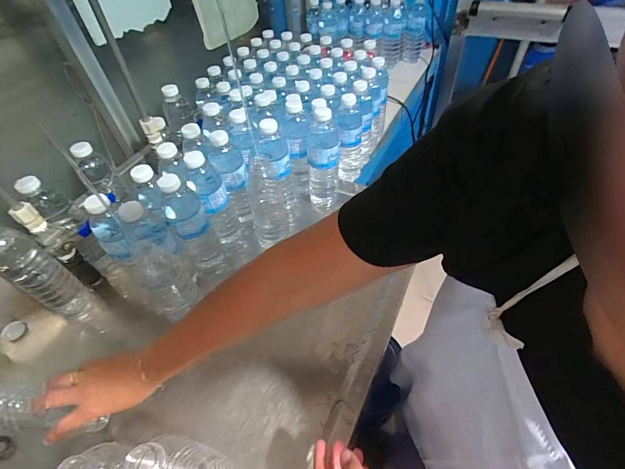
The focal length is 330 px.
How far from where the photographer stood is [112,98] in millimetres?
668

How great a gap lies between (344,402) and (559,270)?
362 millimetres

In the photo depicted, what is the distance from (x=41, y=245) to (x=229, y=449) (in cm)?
41.9

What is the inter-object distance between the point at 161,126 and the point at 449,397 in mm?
669

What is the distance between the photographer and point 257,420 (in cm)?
47.0

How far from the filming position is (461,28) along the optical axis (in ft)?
3.738

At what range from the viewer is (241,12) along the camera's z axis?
3.298 feet

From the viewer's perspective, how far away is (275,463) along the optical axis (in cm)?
43.5

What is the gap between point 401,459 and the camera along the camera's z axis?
0.854m

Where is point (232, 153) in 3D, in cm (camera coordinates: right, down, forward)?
(-14.5, -14.7, 59.8)

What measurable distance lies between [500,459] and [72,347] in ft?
2.318

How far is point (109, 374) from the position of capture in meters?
0.434

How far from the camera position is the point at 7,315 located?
0.572 metres

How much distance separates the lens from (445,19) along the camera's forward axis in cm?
114.9

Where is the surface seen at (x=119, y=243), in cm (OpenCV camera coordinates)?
(-29.8, 1.4, 51.1)

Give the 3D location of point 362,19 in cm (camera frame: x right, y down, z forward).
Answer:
(16.9, -72.8, 111.6)

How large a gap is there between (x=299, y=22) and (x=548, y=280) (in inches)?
50.11

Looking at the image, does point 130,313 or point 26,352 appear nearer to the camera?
point 26,352

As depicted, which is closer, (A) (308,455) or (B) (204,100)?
(A) (308,455)

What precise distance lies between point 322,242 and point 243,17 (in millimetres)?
990

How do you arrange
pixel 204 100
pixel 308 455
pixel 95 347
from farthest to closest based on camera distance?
1. pixel 204 100
2. pixel 95 347
3. pixel 308 455

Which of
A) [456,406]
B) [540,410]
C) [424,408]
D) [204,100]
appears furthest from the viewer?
[204,100]

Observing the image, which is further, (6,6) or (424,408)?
(6,6)
